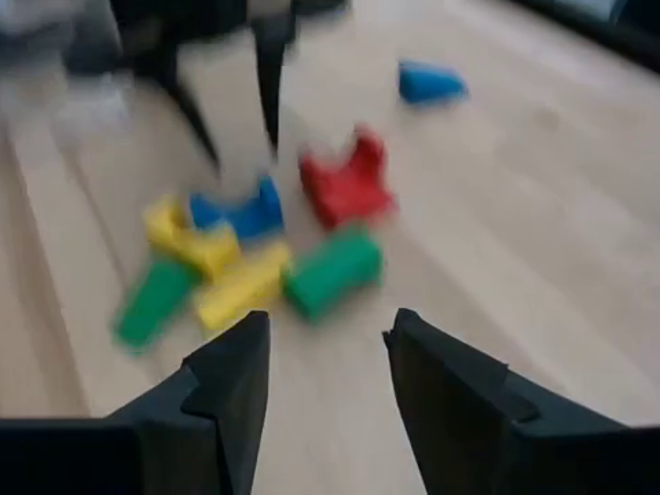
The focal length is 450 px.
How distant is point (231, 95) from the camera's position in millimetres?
424

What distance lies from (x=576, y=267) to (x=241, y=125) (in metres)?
0.29

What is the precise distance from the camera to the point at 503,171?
36.0 cm

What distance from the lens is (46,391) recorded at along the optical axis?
0.25 m

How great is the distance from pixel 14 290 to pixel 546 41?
52.9 centimetres

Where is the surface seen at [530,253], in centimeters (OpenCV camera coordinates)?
(13.4, 0.4, 31.2)

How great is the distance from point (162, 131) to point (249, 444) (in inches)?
14.70

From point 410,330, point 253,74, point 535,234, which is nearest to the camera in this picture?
point 410,330

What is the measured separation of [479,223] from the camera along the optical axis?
1.078 feet

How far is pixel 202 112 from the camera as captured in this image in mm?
411

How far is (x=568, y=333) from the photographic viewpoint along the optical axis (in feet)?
0.91

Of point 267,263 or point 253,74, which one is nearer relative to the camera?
point 267,263

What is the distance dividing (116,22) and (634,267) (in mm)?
362

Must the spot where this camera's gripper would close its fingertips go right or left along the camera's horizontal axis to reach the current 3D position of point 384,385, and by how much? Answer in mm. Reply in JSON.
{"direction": "right", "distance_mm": 29}

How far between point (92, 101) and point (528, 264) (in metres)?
0.42

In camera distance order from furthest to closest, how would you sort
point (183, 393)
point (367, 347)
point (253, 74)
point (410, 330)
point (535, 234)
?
point (253, 74)
point (535, 234)
point (367, 347)
point (410, 330)
point (183, 393)

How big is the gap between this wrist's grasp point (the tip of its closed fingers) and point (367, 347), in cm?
16.8

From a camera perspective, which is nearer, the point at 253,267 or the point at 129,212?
the point at 253,267

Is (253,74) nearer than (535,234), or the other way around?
(535,234)

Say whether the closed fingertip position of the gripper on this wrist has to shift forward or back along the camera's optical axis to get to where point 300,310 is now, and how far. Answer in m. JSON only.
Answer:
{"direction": "forward", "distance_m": 0.169}

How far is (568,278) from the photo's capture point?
0.30 meters

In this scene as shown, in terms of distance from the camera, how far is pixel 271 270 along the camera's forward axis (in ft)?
0.94

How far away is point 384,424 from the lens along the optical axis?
9.61 inches

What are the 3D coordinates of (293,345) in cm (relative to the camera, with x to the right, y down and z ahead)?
(-2.3, 6.0, 27.1)

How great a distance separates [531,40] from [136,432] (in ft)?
1.76

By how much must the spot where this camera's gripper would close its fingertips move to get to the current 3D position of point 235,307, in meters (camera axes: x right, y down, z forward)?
(-0.060, 0.018, 0.163)

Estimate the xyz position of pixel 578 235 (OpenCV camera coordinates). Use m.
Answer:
(0.171, -0.008, 0.321)
